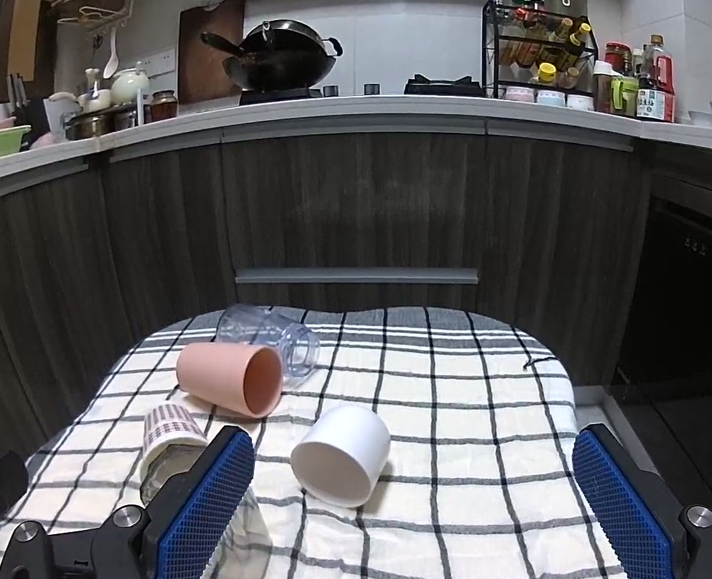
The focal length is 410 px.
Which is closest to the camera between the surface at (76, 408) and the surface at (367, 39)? surface at (76, 408)
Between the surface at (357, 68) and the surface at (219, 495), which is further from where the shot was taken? surface at (357, 68)
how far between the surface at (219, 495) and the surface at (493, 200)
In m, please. 0.871
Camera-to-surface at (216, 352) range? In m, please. 0.406
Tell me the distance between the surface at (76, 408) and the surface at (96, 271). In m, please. 0.356
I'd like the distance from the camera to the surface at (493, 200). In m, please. 0.855
